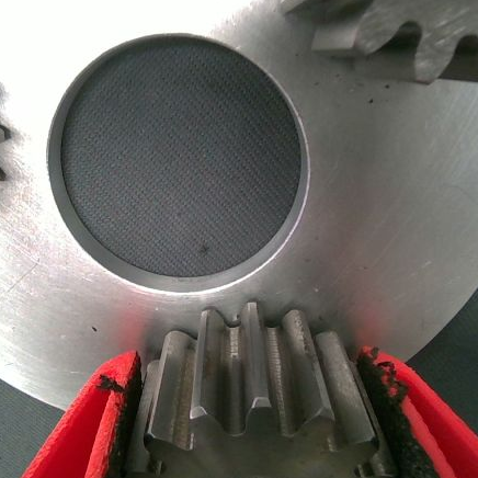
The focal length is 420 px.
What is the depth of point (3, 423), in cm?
12.2
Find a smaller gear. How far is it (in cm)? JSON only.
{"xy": [417, 37], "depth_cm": 4.9}
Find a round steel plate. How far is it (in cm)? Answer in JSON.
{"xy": [417, 172], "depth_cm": 8.2}
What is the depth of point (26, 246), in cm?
9.0
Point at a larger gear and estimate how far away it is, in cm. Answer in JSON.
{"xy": [255, 424], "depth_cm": 6.8}
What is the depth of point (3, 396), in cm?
11.8
